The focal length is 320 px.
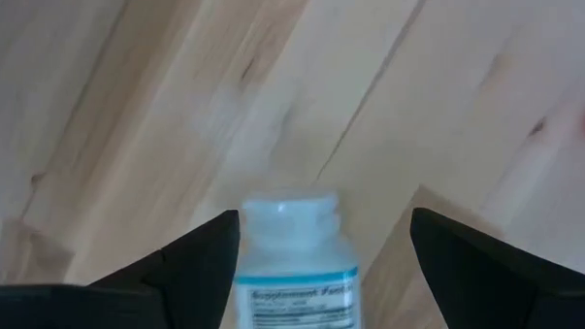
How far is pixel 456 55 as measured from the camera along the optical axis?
5.64 inches

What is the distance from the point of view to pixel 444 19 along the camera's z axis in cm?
14.3

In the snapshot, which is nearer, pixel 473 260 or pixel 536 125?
pixel 473 260

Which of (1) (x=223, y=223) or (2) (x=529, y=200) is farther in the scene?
(2) (x=529, y=200)

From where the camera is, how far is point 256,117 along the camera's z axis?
0.495 ft

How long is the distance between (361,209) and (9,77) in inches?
7.34

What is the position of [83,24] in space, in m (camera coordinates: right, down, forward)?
(-0.102, -0.068, 0.154)

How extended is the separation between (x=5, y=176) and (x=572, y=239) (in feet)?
0.92

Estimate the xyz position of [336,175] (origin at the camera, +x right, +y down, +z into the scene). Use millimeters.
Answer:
(21, 5, 150)

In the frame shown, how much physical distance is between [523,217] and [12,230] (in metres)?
0.26

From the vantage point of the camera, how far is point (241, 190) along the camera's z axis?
153 mm

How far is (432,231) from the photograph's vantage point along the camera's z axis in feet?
0.30

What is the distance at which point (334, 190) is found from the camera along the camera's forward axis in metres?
0.15

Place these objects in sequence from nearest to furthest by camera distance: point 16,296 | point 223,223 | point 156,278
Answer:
point 16,296 < point 156,278 < point 223,223

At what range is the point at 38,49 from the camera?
0.16 m

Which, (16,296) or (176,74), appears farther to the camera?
(176,74)

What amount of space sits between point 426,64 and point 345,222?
8.3 cm

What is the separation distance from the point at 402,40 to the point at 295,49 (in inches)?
1.94

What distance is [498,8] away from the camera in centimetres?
14.1

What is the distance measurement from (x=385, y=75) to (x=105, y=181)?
5.77 inches

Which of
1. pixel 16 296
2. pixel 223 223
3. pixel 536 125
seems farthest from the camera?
pixel 536 125

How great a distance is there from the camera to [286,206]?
0.409 ft

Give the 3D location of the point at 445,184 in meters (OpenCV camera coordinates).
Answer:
(0.072, 0.010, 0.147)
